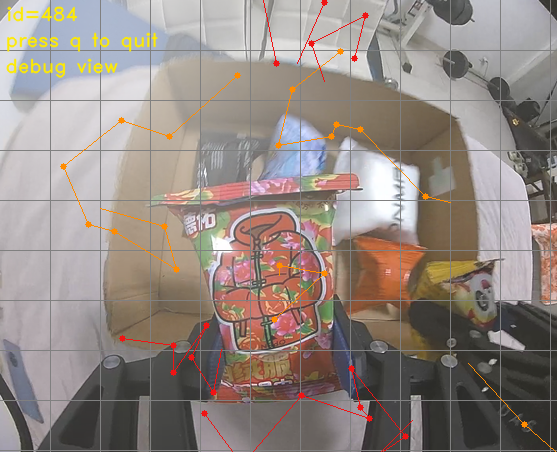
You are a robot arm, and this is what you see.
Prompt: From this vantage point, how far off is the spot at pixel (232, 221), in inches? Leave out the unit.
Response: 3.6

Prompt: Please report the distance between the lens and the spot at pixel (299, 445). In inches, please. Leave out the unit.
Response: 8.9

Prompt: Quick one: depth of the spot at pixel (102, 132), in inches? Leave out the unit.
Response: 10.2

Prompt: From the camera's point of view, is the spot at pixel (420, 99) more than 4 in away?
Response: Yes

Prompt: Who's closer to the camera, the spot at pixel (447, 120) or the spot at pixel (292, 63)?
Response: spot at pixel (292, 63)

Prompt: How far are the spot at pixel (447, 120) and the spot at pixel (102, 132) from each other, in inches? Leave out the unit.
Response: 17.7

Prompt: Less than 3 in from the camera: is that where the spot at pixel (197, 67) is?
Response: No

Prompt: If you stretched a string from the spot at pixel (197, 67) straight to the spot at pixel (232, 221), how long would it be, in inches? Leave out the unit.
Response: 7.9

